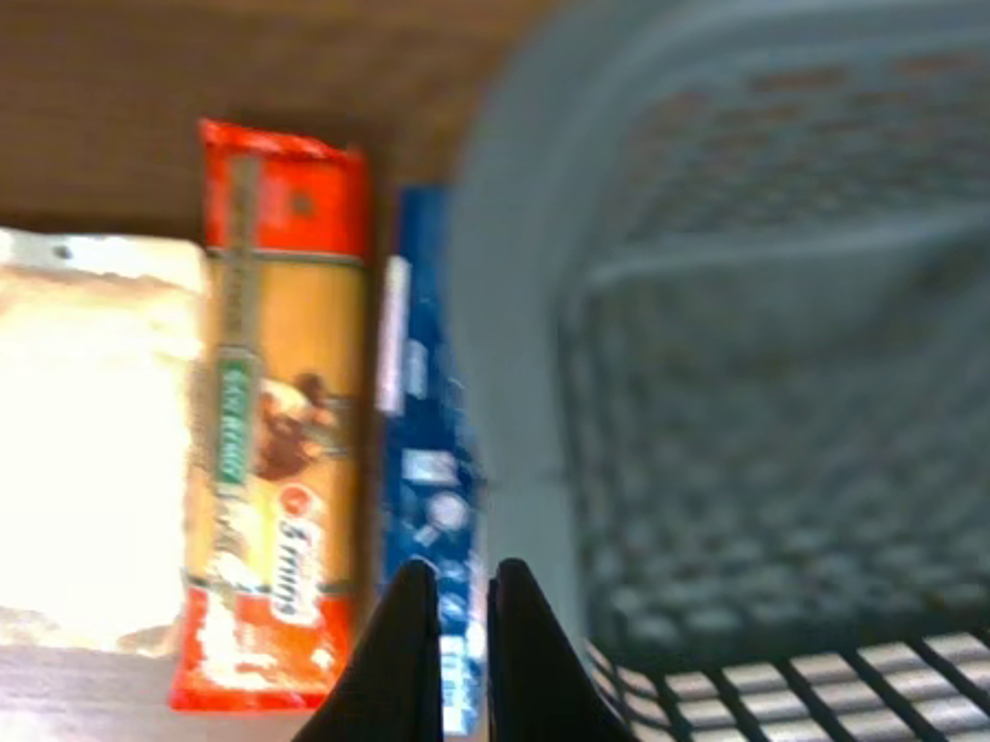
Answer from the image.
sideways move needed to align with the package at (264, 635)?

Close to 122 mm to the left.

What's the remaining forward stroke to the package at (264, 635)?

206 mm or so.

